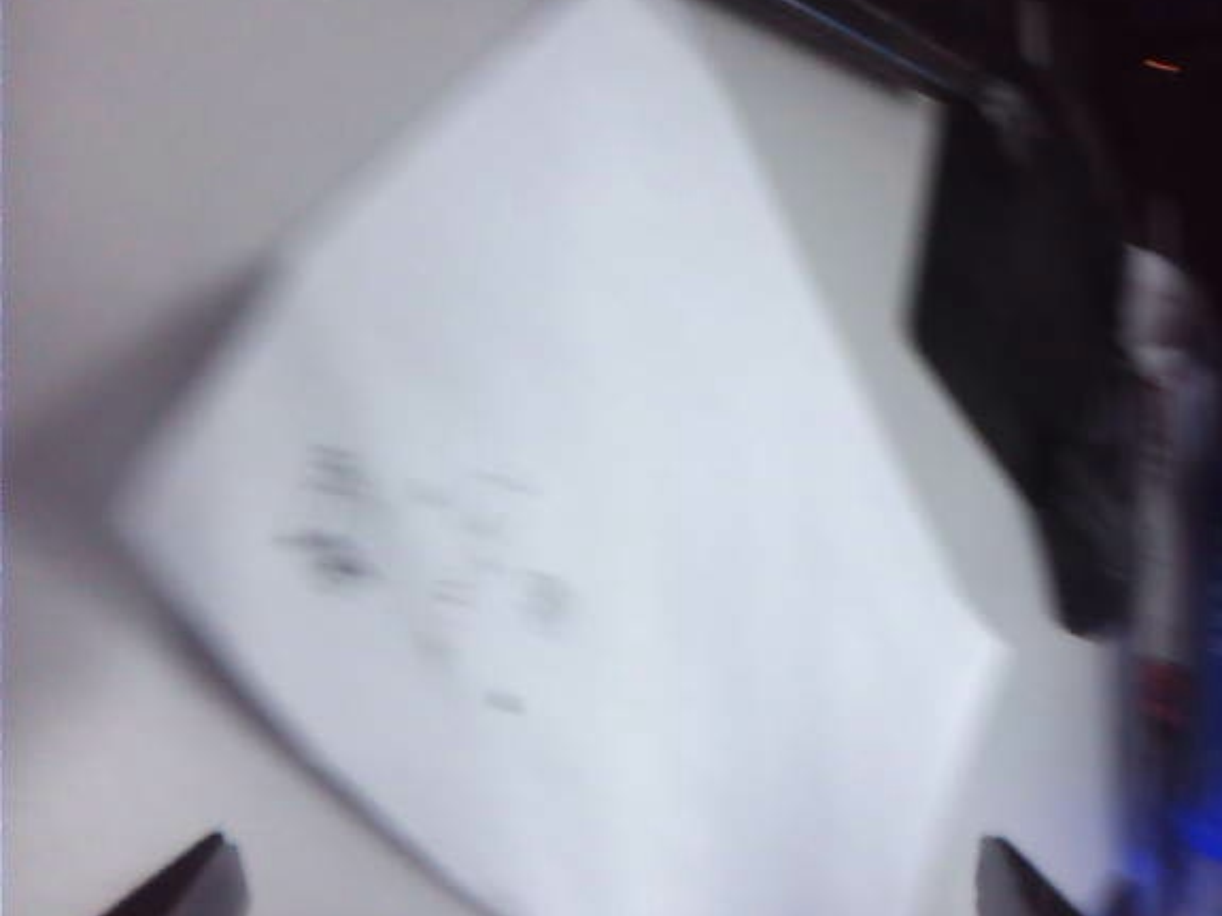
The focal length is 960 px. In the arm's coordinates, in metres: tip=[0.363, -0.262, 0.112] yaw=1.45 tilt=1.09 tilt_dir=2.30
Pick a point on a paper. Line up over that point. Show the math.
Paper: at (532, 504)
Where the gripper would land: (179, 779)
Error right in the image ≈ 0.066 m
Error up in the image ≈ 0.053 m
Image right, in the arm's axes = (cos(yaw), sin(yaw)) = (cos(1.45), sin(1.45)) = (0.121, 0.993)
Image up, in the arm's axes = (-sin(yaw), cos(yaw)) = (-0.993, 0.121)
Move = error right * image right + error up * image up = 0.066 * (0.121, 0.993) + 0.053 * (-0.993, 0.121) = (-0.045, 0.072) m
Goal = tip + move = (0.363, -0.262) + (-0.045, 0.072) = (0.318, -0.190) m
Length of the move = sqrt((-0.045)^2 + 0.072^2) = 0.085 m
Lined up before the move (within 0.02 m)? 0.085 >= 0.02, so no
